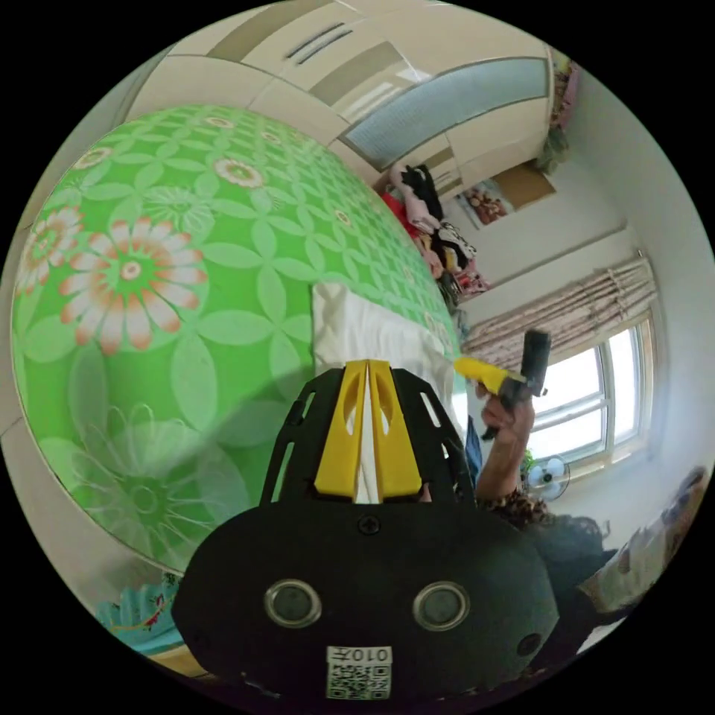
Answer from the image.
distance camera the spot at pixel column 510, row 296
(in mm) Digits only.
1663
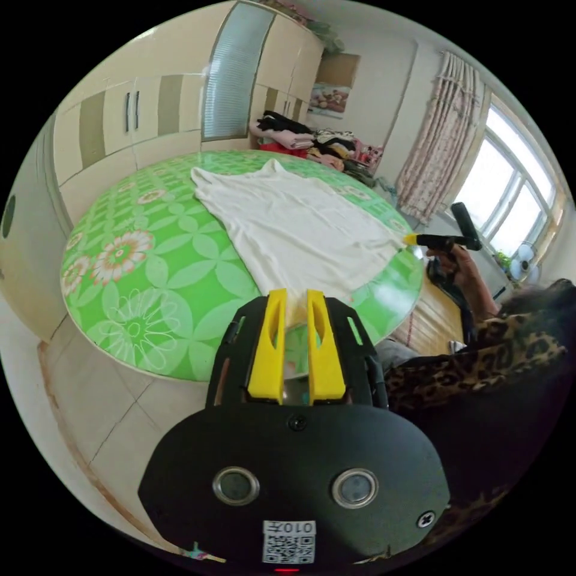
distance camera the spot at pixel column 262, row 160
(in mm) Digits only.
603
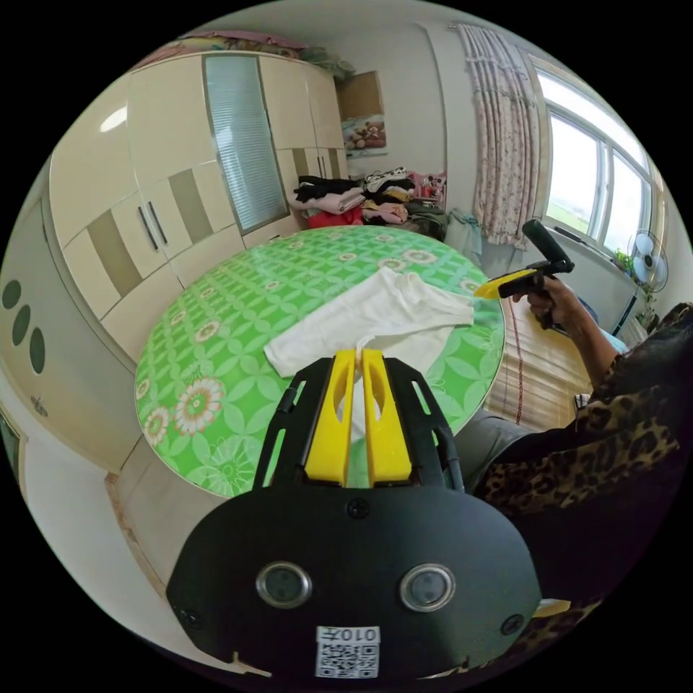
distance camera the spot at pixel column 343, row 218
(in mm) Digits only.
1317
